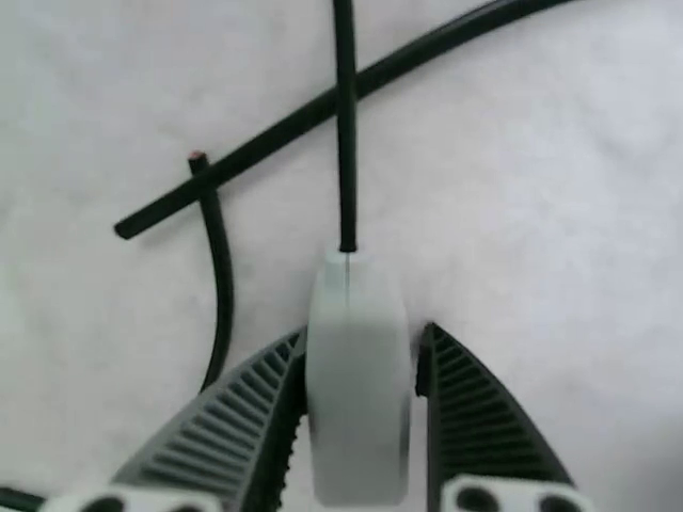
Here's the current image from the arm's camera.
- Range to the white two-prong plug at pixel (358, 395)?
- 10 cm.
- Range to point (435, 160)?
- 10 cm.
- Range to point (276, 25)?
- 9 cm.
